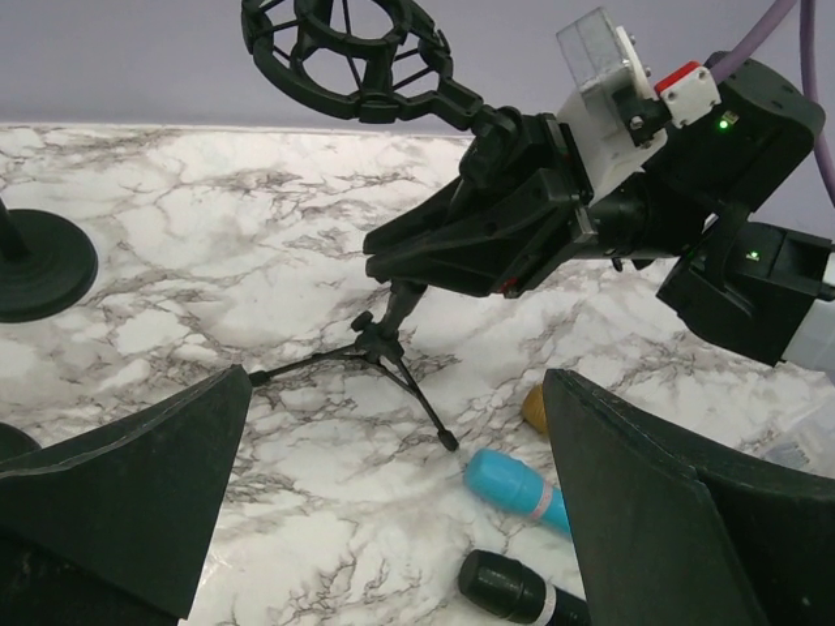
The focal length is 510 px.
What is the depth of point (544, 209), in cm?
25.4
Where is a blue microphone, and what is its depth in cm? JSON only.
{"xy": [497, 476], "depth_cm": 43.6}
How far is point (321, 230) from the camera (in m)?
0.559
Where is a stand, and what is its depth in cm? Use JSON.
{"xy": [47, 254], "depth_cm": 43.2}
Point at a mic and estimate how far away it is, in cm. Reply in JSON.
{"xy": [493, 581], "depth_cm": 39.3}
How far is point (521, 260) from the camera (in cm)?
29.8
